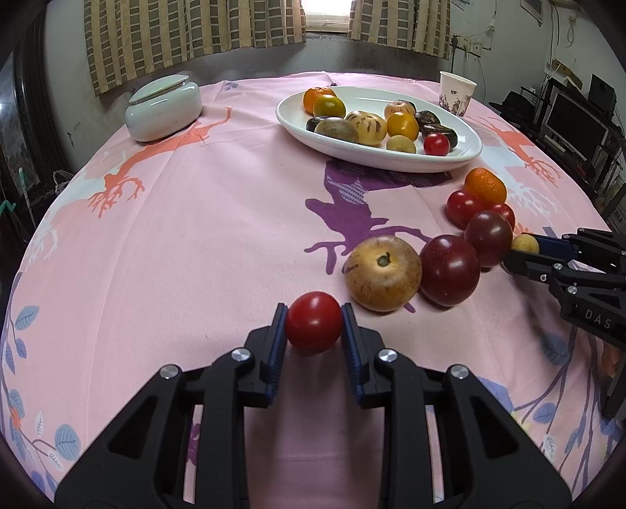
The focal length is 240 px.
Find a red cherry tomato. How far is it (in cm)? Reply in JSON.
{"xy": [313, 322], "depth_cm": 10.0}
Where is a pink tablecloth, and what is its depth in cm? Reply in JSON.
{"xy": [195, 243], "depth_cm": 15.7}
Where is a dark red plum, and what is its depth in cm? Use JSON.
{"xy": [449, 269], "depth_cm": 11.1}
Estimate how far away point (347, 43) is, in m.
0.714
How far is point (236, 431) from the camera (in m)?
0.048
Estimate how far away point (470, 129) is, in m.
0.237
